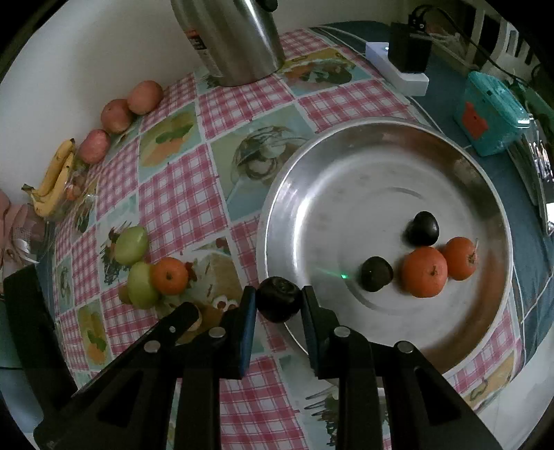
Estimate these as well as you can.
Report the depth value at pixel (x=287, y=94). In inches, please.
Roughly 9.0 inches.
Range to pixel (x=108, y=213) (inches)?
About 10.5 inches from the camera.
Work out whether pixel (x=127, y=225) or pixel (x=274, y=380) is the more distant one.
Farther: pixel (x=127, y=225)
